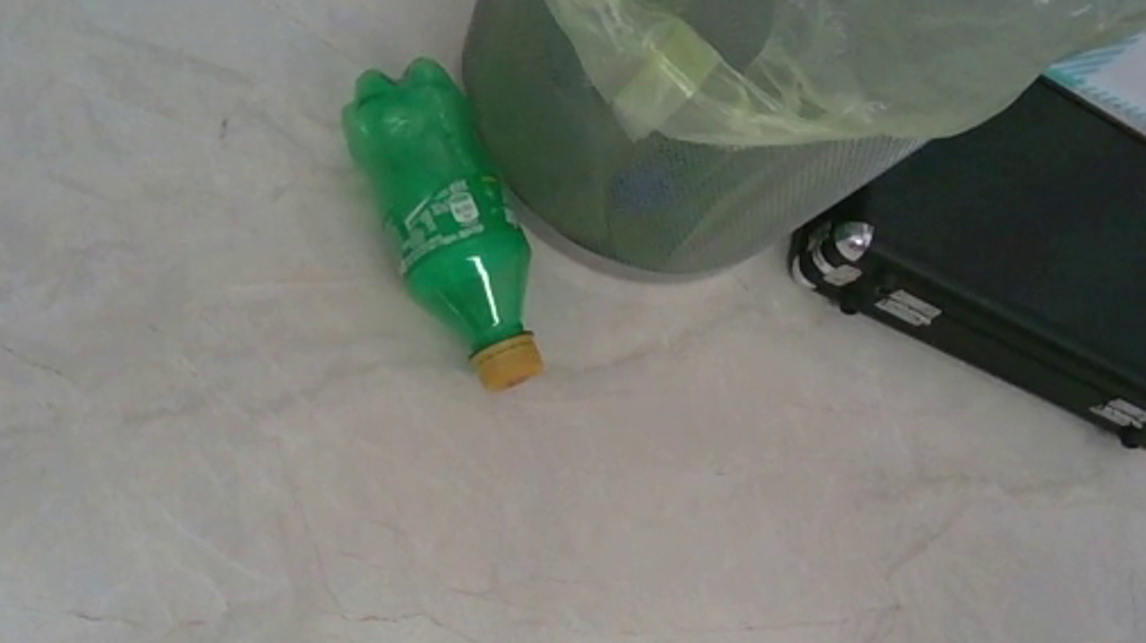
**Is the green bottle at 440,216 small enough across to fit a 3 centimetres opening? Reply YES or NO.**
NO

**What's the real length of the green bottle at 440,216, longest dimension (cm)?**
Roughly 15.8 centimetres at its longest.

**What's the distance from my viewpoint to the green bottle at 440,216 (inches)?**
The depth is 15.7 inches.

